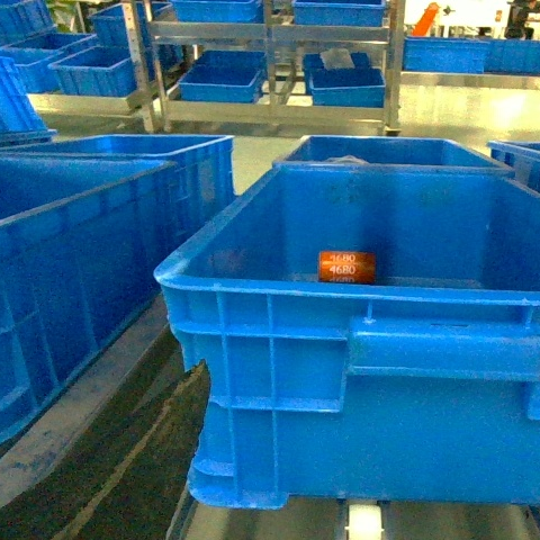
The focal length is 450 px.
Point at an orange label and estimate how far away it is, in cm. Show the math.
Pixel: (344, 267)
Edge pixels: (318, 267), (375, 267)
Size in the image = 375 - 318 = 57 px
Physical size ~ 7.6 cm
Depth = focal length * physical size / size in the image = 450 * 7.6 / 57 = 60.0 cm
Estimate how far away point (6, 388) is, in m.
0.348
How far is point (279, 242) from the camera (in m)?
0.615
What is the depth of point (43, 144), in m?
0.850
